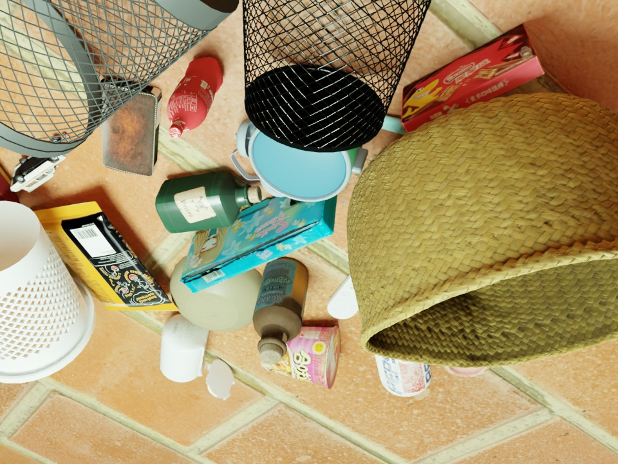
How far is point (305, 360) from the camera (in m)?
0.871
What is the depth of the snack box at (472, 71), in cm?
58.9
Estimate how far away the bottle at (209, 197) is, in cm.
76.4
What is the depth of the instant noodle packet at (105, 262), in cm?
88.7
